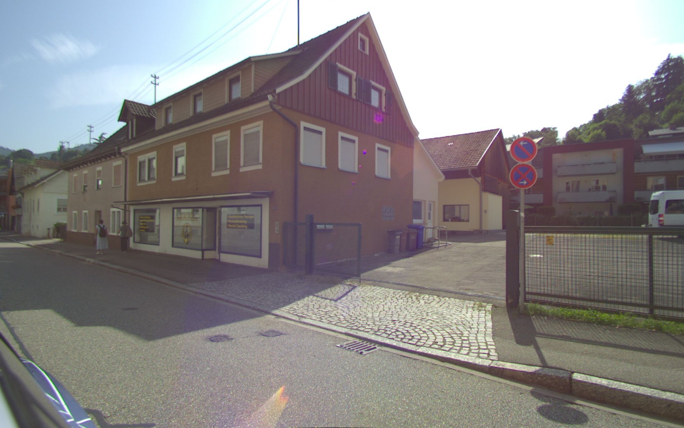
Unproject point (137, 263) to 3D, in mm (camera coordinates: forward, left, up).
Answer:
(14438, 8096, -1975)

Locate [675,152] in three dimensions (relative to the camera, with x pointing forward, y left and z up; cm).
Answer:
(3628, -3458, 602)

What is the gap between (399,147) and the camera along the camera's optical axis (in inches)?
646

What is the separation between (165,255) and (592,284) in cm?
1573

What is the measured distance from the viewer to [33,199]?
38829 millimetres

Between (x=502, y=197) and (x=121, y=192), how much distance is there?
91.7ft

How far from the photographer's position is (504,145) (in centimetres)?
2978

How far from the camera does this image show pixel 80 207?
24955mm

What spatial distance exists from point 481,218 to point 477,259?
13828 millimetres

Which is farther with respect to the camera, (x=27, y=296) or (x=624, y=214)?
(x=624, y=214)

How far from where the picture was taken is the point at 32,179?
3860cm

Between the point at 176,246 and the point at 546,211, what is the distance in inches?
1546

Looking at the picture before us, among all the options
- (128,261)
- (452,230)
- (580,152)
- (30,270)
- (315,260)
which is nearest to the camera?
(315,260)

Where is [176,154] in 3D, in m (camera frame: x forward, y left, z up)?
(15.67, 7.07, 2.50)

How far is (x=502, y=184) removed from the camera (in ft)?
99.1

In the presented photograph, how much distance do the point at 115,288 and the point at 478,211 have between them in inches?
916

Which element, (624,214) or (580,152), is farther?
(580,152)

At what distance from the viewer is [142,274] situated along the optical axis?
1129 centimetres

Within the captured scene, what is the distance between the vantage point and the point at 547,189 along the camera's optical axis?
140ft

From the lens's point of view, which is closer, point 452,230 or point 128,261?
point 128,261

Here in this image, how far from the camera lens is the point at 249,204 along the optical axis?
1203cm

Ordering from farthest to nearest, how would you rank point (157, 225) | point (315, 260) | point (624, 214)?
point (624, 214), point (157, 225), point (315, 260)

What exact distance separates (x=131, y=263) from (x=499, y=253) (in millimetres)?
14941
